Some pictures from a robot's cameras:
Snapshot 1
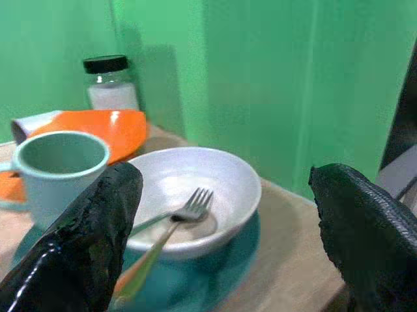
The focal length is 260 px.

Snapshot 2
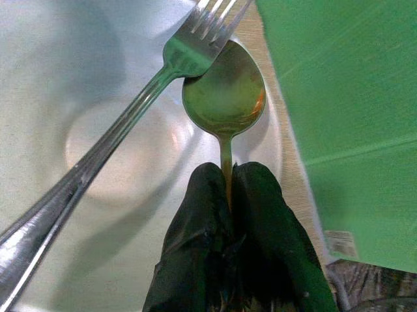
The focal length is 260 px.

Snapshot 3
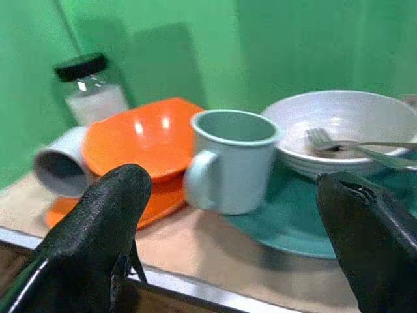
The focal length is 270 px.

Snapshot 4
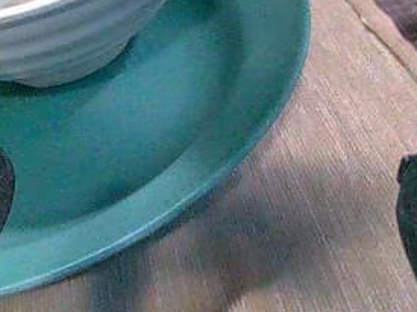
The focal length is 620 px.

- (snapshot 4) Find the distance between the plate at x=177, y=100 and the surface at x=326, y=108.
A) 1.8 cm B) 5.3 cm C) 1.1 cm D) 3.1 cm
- B)
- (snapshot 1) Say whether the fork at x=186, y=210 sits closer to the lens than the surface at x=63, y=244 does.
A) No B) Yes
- A)
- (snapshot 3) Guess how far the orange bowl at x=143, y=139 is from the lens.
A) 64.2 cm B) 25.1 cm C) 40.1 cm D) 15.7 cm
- C)
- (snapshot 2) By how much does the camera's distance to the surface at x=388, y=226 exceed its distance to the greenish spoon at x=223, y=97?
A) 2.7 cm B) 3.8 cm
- B)
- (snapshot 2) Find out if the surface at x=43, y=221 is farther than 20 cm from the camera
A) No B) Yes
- A)
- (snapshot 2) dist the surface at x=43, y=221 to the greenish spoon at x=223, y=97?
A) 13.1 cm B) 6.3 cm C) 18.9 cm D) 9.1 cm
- D)
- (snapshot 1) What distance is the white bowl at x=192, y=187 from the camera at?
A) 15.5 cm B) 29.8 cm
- B)
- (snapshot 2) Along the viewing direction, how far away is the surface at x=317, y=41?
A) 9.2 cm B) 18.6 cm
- B)
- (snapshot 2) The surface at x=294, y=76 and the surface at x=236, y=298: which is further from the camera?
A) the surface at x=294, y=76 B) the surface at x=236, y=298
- A)
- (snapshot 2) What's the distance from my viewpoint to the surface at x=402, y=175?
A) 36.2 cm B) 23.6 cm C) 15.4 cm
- C)
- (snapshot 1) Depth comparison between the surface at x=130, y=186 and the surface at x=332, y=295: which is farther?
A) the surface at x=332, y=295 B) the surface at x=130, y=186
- A)
